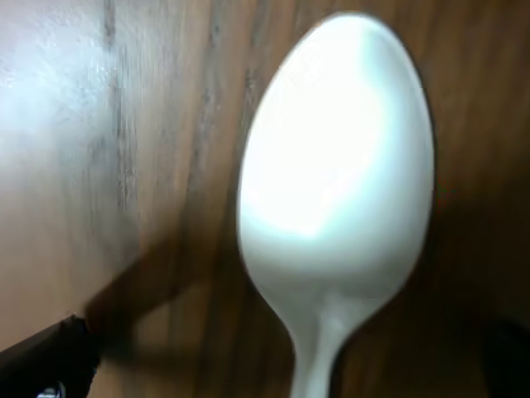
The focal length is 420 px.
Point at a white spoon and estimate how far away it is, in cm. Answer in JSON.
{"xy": [333, 208], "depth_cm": 8.5}
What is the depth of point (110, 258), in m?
0.093
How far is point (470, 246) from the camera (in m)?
0.091
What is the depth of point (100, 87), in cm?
7.9
